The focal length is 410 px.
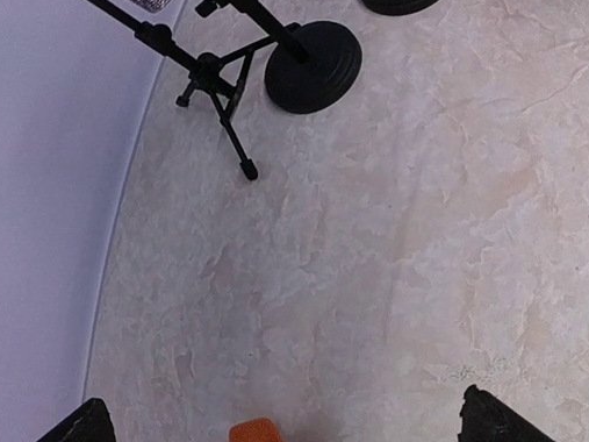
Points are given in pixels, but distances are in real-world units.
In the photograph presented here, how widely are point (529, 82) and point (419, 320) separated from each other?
218mm

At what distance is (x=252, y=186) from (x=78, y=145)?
11.16 inches

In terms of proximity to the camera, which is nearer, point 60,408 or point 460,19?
point 460,19

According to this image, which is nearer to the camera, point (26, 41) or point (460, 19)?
point (460, 19)

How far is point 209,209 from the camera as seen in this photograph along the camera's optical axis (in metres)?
0.451

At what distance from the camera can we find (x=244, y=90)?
0.472m

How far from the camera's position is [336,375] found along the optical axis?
32.7cm

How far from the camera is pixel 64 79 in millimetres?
484

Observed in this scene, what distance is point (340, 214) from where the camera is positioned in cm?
36.3

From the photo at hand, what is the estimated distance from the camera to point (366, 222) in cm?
34.8

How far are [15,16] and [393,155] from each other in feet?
1.653

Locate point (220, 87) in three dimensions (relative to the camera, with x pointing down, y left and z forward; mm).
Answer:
(-147, 81, 433)

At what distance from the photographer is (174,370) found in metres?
0.422

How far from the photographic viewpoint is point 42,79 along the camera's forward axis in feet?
1.500

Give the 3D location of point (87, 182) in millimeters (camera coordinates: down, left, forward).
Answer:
(-56, 295, 535)

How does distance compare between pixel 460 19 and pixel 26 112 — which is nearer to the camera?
pixel 460 19

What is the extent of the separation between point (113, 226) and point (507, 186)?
1.681ft

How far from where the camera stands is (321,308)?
0.350m

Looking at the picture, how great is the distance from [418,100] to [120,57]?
0.454m

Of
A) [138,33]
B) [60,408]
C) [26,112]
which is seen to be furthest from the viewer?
[60,408]

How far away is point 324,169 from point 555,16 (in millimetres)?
268

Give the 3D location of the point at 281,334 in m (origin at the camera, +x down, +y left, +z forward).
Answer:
(0.103, 0.011, 0.364)

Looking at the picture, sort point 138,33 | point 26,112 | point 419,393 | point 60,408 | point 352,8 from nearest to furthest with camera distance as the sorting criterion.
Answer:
1. point 419,393
2. point 138,33
3. point 352,8
4. point 26,112
5. point 60,408
